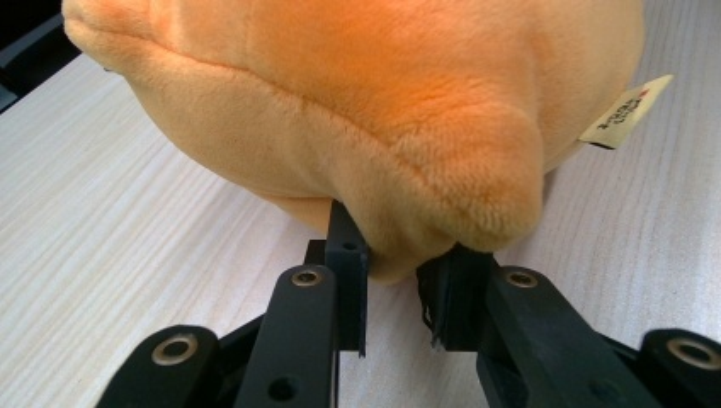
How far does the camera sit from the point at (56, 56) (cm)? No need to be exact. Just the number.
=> 102
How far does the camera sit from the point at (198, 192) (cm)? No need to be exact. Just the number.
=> 18
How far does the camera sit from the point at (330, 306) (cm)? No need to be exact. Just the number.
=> 6
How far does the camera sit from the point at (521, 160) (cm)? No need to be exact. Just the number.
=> 6
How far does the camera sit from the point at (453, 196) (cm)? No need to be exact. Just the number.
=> 6
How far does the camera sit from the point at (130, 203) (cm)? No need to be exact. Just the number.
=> 19
